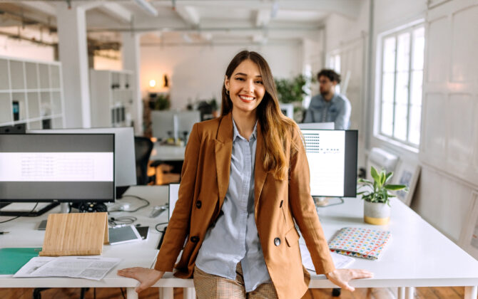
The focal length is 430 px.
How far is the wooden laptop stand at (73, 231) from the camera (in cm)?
181.9
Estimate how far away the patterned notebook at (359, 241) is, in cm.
188.4
